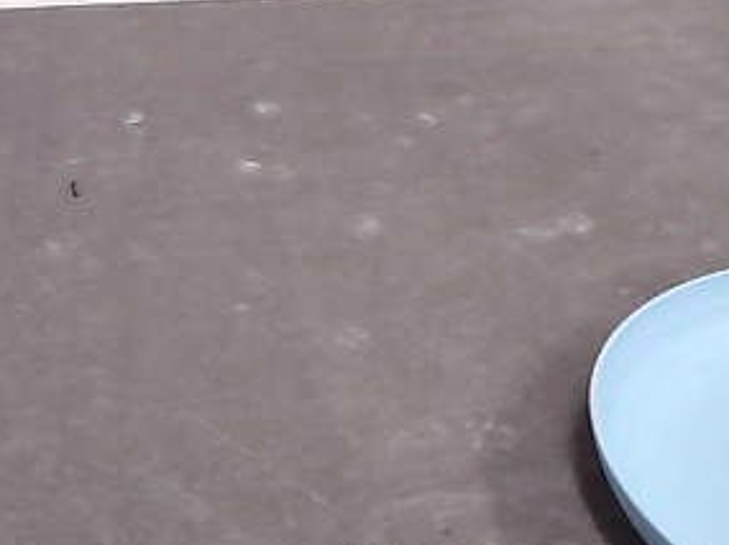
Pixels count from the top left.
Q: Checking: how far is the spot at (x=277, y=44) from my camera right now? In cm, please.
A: 67.8 centimetres from the camera.
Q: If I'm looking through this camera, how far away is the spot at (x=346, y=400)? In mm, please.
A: Roughly 367 millimetres from the viewpoint.
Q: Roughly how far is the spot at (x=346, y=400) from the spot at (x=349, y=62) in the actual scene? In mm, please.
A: Roughly 329 millimetres in a straight line.
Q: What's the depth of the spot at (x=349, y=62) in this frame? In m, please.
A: About 0.656 metres.
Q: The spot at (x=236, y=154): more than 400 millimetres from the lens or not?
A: Yes
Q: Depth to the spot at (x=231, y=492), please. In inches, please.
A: The camera is 12.9 inches from the spot at (x=231, y=492).
